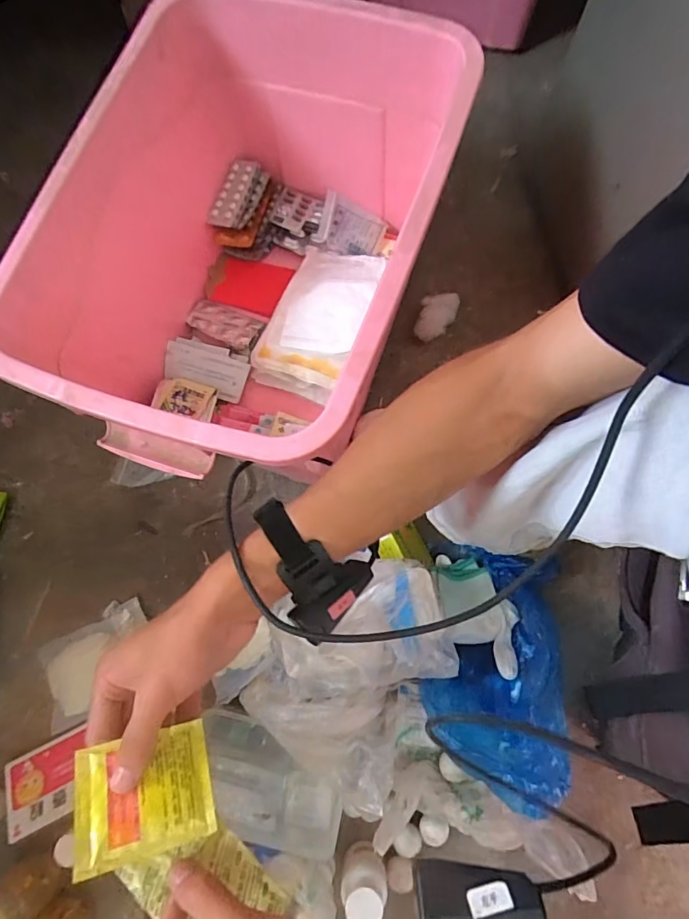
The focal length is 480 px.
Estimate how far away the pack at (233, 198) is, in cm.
62.6
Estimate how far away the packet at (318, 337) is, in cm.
62.1
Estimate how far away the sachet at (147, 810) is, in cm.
30.0
